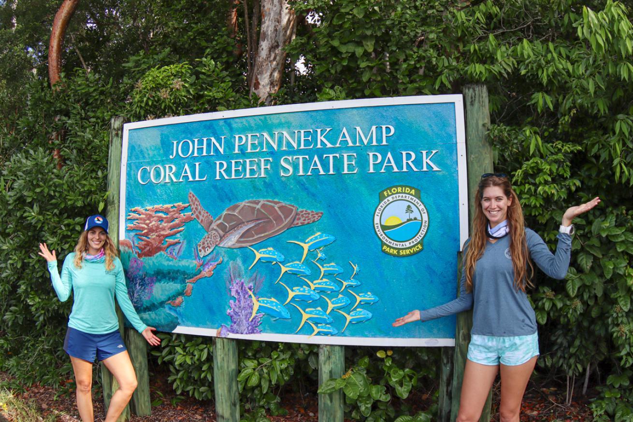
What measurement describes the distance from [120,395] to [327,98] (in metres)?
2.81

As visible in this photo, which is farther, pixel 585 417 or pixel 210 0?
pixel 210 0

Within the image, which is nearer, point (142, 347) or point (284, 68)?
point (142, 347)

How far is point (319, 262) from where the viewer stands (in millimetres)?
3623

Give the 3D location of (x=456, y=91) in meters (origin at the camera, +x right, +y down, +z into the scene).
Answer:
(1.28, -1.09, 4.54)

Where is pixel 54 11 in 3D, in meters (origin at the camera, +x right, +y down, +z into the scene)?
(-5.01, -3.81, 9.49)

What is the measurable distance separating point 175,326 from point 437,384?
219cm

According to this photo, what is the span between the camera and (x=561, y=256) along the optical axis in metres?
2.80

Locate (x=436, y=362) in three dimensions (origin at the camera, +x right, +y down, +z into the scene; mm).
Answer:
(918, 1160, 3791)

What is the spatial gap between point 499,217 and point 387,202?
830mm

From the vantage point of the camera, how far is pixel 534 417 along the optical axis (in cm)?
396

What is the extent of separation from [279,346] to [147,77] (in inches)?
108

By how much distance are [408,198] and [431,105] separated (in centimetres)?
68

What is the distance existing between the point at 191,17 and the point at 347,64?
3.20 m

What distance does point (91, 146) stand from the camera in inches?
202

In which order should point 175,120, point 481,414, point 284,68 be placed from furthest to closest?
point 284,68, point 175,120, point 481,414

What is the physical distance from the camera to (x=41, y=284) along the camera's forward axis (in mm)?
4801

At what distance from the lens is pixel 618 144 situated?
3.29 meters

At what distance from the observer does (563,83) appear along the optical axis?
366 centimetres

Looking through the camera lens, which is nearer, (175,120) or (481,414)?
(481,414)

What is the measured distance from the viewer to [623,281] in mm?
3330

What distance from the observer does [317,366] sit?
12.4 feet

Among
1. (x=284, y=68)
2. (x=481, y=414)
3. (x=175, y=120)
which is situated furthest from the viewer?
(x=284, y=68)
